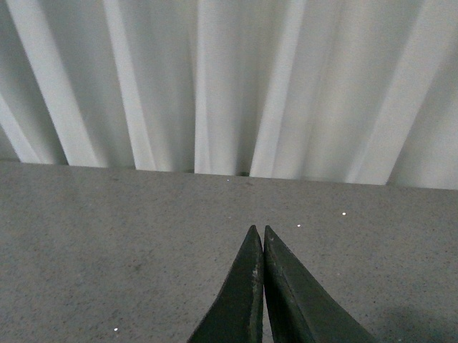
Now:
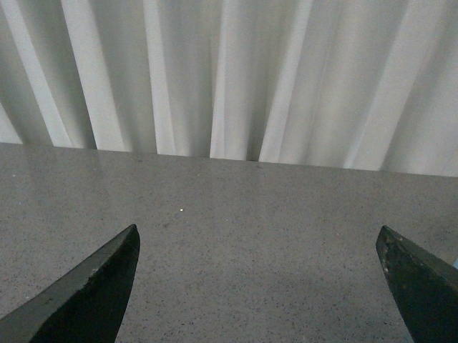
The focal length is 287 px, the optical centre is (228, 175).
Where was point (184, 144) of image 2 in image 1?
[165, 159]
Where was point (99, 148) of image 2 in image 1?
[70, 164]
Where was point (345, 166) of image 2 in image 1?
[347, 180]
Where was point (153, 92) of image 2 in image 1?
[124, 103]
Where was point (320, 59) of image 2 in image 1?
[317, 62]
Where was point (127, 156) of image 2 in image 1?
[101, 173]
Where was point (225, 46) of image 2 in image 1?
[204, 50]
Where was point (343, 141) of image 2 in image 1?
[345, 154]
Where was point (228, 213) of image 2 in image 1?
[211, 247]
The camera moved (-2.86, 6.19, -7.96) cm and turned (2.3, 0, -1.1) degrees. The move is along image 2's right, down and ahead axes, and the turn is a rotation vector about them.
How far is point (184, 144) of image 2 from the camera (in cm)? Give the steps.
Match in image 1: (165, 159)
Lens distortion: small
Corrected for the turn = (165, 159) rotated by (-2.3, 0, 1.1) degrees = (165, 169)
Disparity in y = 169 − 144 = 25 px
Pixels from centre = 169 − 175 = -6 px
Depth = (focal length × move down − pixels from centre × move ahead) / disparity = (287 × 6.19 − (-6) × (-7.96)) / 25 = (1776.53 − 47.76) / 25 = 1728.77 / 25 = 69.2 cm
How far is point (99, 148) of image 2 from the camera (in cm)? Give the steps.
Match in image 1: (70, 164)
Lens distortion: small
Corrected for the turn = (70, 164) rotated by (-2.3, 0, 1.1) degrees = (70, 172)
Disparity in x = 70 − 99 = -29 px
Pixels from centre = 70 − 228 = -158 px
Depth = (focal length × move right − pixels from centre × move ahead) / disparity = (287 × (-2.86) − (-158) × (-7.96)) / (-29) = (-820.82 − 1257.68) / (-29) = -2078.5 / (-29) = 71.7 cm
